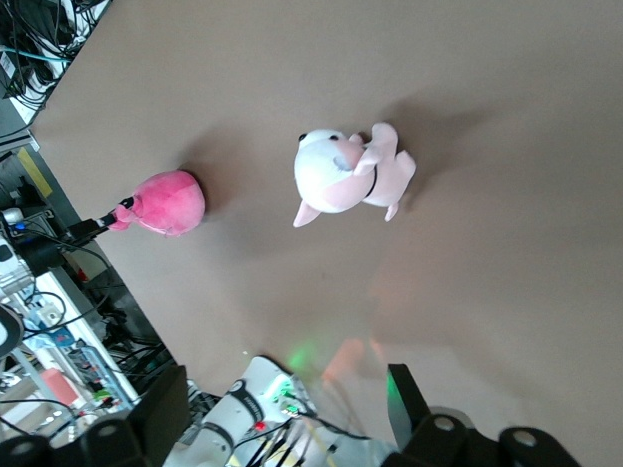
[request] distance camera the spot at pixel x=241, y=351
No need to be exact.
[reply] 1.23 m
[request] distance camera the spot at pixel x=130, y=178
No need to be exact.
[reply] 1.10 m
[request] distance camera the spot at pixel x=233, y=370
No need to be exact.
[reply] 1.35 m
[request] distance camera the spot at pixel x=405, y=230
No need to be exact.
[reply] 0.65 m
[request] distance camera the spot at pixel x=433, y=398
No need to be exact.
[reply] 0.81 m
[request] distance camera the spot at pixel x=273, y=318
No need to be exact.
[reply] 1.02 m
